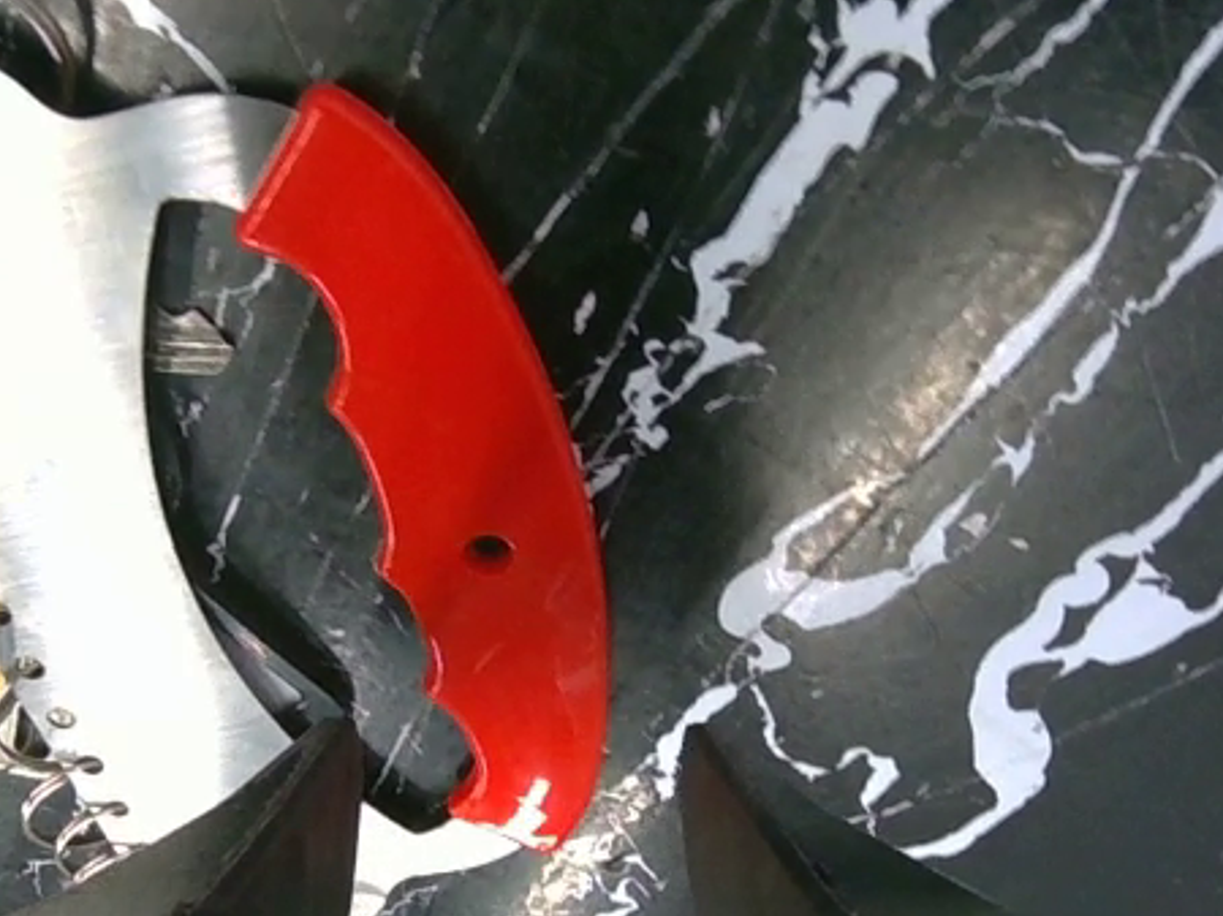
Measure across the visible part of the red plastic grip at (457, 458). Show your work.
Real span ≈ 2.7 cm
Edges: (372, 490), (564, 420)
Span in the image = √((564 - 372)² + (490 - 420)²) = 204 px
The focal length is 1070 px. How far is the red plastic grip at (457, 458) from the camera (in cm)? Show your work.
Distance from the camera = focal length × real span / span in the image = 1070 × 2.7 / 204 = 14.2 cm
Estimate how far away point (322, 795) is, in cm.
12.0
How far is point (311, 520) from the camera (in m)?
0.149
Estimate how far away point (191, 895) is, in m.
0.085
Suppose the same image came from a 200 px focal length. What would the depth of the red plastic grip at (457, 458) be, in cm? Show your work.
Distance from the camera = focal length × real span / span in the image = 200 × 2.7 / 204 = 2.6 cm
